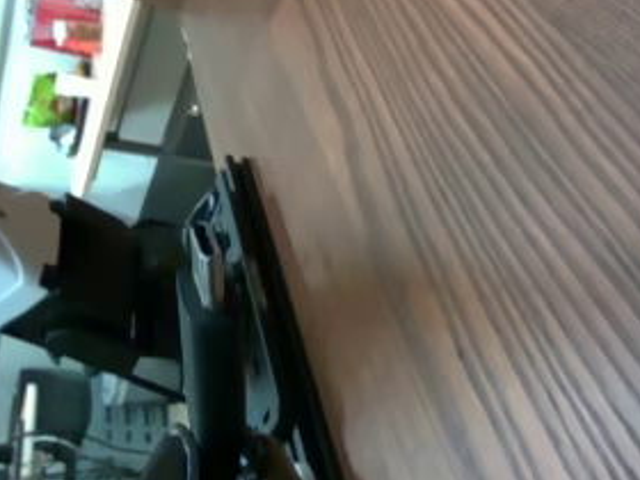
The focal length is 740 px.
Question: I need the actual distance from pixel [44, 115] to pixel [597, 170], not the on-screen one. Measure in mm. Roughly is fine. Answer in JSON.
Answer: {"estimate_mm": 2626}

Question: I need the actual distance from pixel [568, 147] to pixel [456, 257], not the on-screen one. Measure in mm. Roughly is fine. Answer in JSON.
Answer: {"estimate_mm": 71}

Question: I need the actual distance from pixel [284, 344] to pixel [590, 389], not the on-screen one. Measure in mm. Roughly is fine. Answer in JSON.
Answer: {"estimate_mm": 225}

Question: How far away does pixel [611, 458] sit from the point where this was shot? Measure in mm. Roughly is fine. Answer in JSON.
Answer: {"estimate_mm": 240}

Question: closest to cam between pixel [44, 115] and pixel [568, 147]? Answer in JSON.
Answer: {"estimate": "pixel [568, 147]"}

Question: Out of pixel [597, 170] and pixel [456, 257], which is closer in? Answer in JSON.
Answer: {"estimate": "pixel [597, 170]"}

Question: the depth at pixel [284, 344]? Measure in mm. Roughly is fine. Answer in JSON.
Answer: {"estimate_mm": 447}

